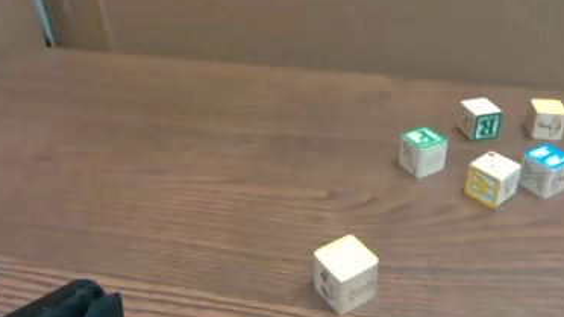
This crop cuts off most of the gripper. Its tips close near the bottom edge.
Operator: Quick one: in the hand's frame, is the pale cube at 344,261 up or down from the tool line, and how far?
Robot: down 0.127 metres
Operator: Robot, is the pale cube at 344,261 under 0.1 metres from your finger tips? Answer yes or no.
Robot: no
